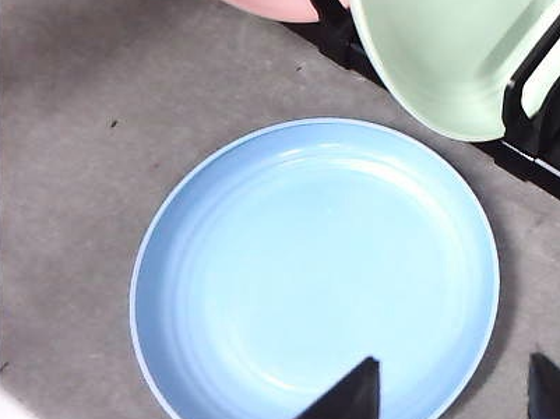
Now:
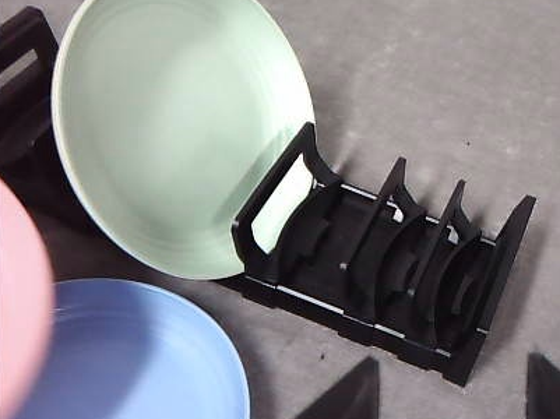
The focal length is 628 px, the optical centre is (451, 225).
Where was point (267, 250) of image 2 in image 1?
[529, 115]
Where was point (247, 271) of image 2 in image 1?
[506, 137]
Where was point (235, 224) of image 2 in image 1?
[510, 84]
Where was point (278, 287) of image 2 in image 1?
[536, 160]
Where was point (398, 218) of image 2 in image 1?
out of view
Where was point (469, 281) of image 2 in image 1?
out of view
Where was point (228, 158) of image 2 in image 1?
out of view
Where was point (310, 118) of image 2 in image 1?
out of view
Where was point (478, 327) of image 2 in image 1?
out of view
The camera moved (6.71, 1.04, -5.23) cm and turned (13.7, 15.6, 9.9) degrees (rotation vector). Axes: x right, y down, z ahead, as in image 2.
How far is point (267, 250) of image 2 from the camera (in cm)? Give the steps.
Match in image 1: (529, 115)
Lens distortion: small
Corrected for the turn = (529, 115) rotated by (-13.7, -15.6, -9.9) degrees = (350, 270)
Disparity in x = 350 - 267 = 83 px
Pixels from centre = 350 - 451 = -101 px
Depth = (focal length · move right - pixels from centre · move ahead) / disparity = (628 · 6.71 - (-101) · (-5.23)) / 83 = (4213.88 - 528.23) / 83 = 3685.65 / 83 = 44.4 cm
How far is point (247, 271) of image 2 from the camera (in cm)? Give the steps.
Match in image 1: (506, 137)
Lens distortion: small
Corrected for the turn = (506, 137) rotated by (-13.7, -15.6, -9.9) degrees = (331, 295)
Disparity in x = 331 - 247 = 84 px
Pixels from centre = 331 - 451 = -120 px
Depth = (focal length · move right - pixels from centre · move ahead) / disparity = (628 · 6.71 - (-120) · (-5.23)) / 84 = (4213.88 - 627.6) / 84 = 3586.28 / 84 = 42.7 cm
